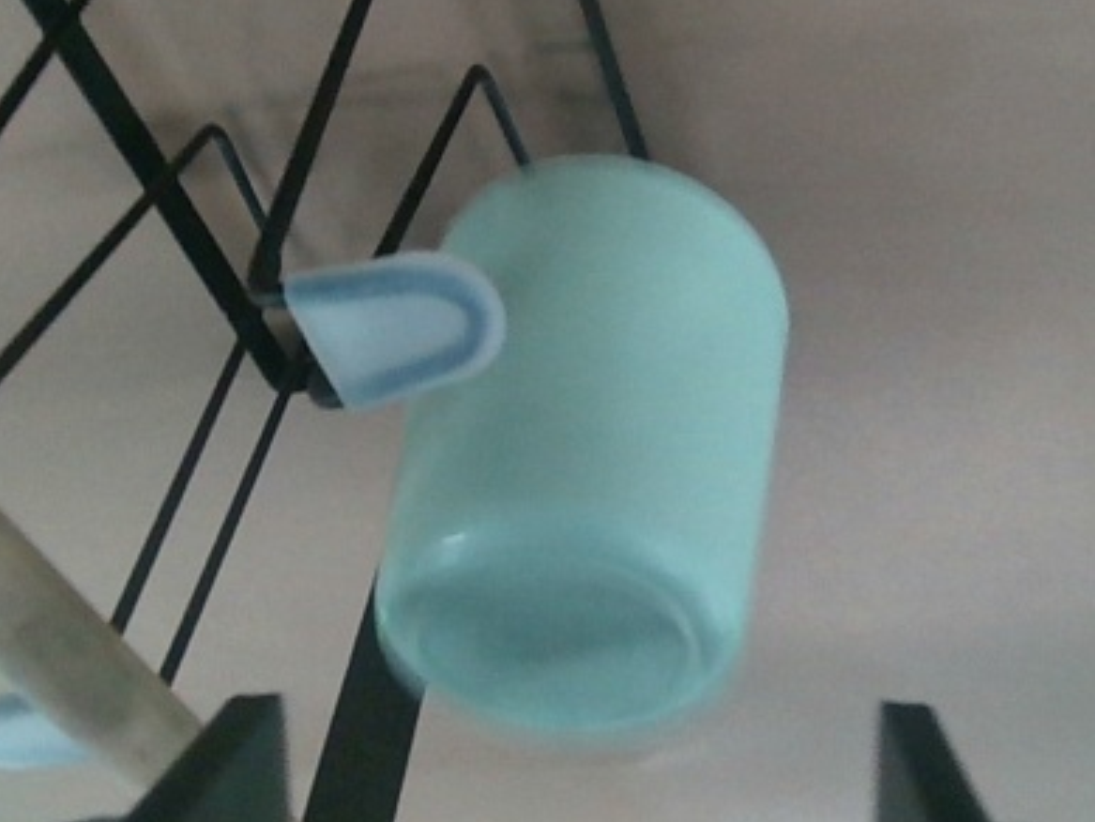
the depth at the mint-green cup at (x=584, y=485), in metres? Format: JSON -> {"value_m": 0.170}
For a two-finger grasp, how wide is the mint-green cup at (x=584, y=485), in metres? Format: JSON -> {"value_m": 0.065}
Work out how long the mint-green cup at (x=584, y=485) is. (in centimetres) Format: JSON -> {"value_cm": 10.8}
